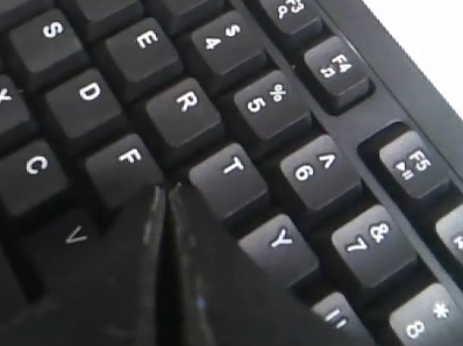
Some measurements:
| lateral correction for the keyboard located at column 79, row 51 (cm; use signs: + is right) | -2.0 |
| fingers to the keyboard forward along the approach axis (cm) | 3.4 |
